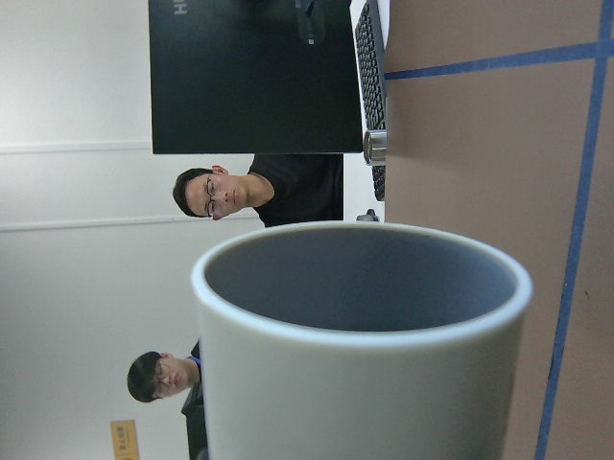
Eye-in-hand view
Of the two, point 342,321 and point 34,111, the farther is point 34,111.
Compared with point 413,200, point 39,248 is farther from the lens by 73.3 inches.
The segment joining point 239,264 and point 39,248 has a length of 107.7 inches.
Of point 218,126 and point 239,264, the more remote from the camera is point 218,126.
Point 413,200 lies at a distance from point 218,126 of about 11.8 inches.
